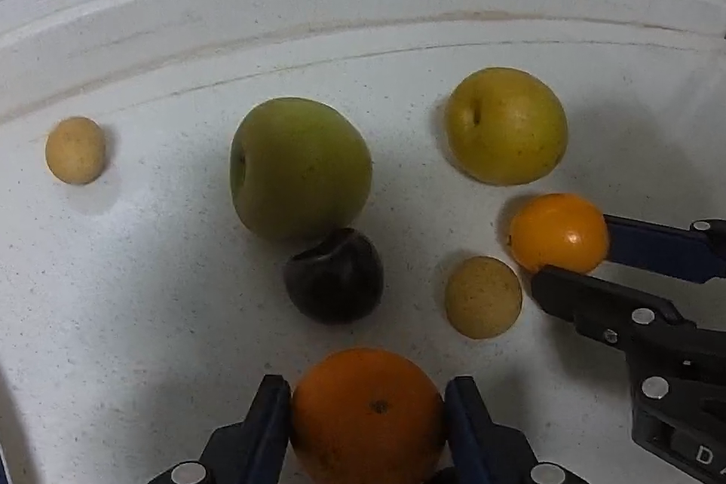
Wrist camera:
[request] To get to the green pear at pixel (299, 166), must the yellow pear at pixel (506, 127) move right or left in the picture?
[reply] Left.
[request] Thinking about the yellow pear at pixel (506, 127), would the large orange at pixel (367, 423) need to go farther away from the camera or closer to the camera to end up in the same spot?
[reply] Farther.
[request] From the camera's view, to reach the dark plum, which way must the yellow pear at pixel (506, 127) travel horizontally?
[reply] Left.
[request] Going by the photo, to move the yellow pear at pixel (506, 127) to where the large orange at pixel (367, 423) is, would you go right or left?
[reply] Left.
